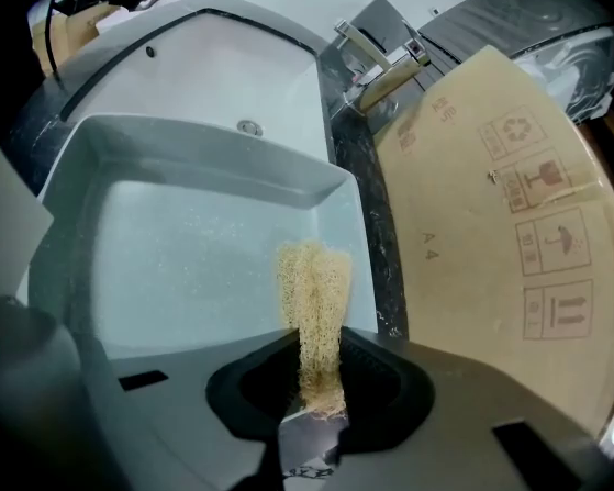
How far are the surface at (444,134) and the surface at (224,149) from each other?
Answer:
26.2 cm
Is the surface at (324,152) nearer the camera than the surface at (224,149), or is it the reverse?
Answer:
the surface at (224,149)
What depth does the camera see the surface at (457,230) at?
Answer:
14.6 cm
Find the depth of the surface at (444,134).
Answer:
15.6 cm
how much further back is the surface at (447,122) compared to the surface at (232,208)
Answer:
3.7 cm
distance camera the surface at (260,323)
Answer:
10.8 cm
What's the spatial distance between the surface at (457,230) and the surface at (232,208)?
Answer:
22.8 cm
